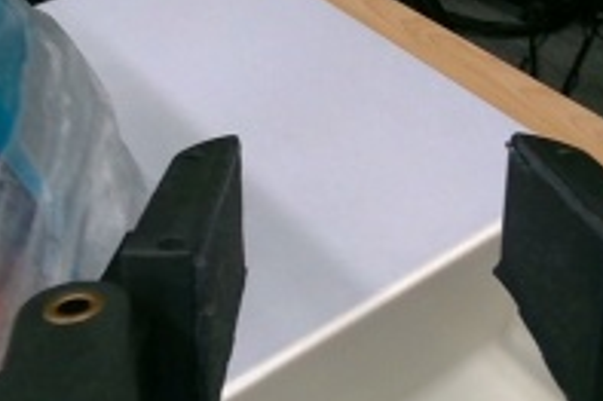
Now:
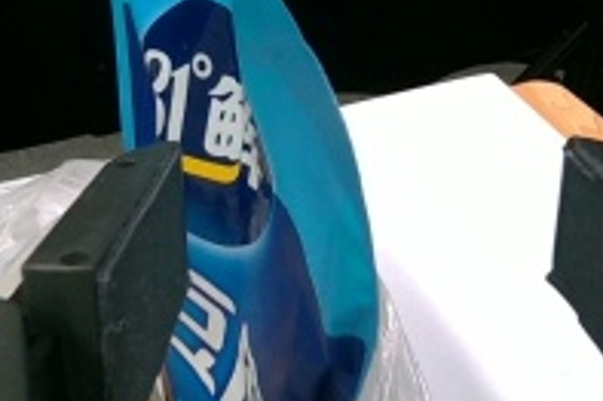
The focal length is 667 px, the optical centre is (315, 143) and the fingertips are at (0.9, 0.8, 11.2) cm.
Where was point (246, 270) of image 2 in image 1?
out of view
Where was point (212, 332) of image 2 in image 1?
out of view
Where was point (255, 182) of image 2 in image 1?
out of view
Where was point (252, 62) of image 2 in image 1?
out of view
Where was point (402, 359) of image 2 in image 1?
[75, 63]
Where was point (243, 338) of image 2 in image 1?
out of view
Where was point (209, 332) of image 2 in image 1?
out of view
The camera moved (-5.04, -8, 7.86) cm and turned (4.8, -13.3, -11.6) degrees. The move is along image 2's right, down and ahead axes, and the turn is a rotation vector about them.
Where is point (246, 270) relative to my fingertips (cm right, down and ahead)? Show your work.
Same point in image 1: out of view, so can't triangulate
Depth ≈ 16.5 cm
Right of the camera = (x − centre x) × depth ÷ focal length = (246 − 315) × 16.5 ÷ 667 = -1.7 cm
Down from the camera = (y − centre y) × depth ÷ focal length = (270 − 143) × 16.5 ÷ 667 = 3.1 cm
Offset = (right, down, depth) − fingertips = (-1.7, 3.1, 16.5) − (0.9, 0.8, 11.2) = (-2.6, 2.3, 5.3) cm
Between the fingers? no
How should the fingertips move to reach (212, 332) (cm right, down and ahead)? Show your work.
Same point in image 1: out of view, so can't triangulate
Depth ≈ 18.9 cm
Right of the camera = (x − centre x) × depth ÷ focal length = (212 − 315) × 18.9 ÷ 667 = -2.9 cm
Down from the camera = (y − centre y) × depth ÷ focal length = (332 − 143) × 18.9 ÷ 667 = 5.4 cm
Offset = (right, down, depth) − fingertips = (-2.9, 5.4, 18.9) − (0.9, 0.8, 11.2) = (-3.8, 4.6, 7.7) cm
Between the fingers? no
